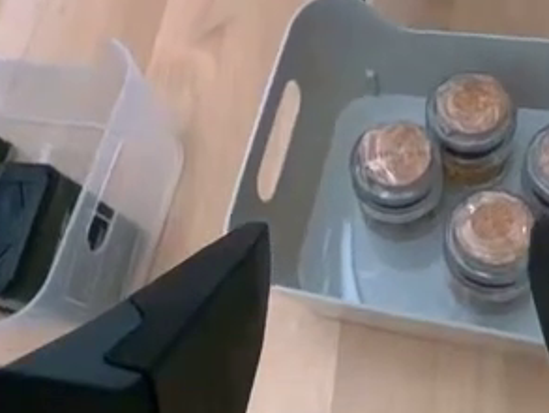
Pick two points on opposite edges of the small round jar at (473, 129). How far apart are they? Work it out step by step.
Real size ~ 3.6 cm
Opposite edges: (430, 129), (514, 129)
Apparent size = 514 - 430 = 84 px
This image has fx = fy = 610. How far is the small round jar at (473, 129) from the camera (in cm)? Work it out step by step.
Distance = focal length * real size / apparent size = 610 * 3.6 / 84 = 26.1 cm
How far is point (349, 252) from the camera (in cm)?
30.2
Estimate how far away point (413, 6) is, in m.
0.363
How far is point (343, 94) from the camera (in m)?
0.337
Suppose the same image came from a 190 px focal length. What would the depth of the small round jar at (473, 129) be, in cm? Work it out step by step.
Distance = focal length * real size / apparent size = 190 * 3.6 / 84 = 8.1 cm
